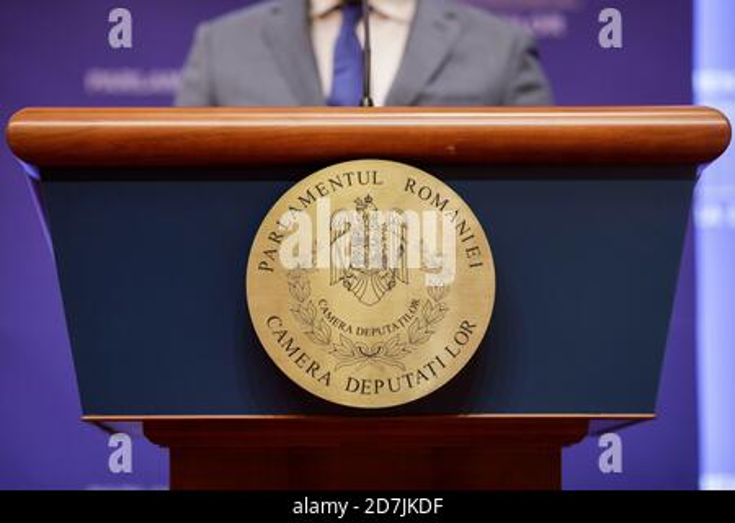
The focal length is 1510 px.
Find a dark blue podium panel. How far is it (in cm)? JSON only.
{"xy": [219, 362], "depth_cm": 140.7}
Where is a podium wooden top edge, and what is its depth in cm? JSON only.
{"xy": [365, 136], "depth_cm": 138.9}
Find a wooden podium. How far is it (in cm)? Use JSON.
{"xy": [214, 201], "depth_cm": 140.8}
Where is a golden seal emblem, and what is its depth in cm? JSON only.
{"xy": [369, 285], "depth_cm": 137.6}
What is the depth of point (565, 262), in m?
1.406
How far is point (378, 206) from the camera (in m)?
1.381
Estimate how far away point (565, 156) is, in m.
1.399
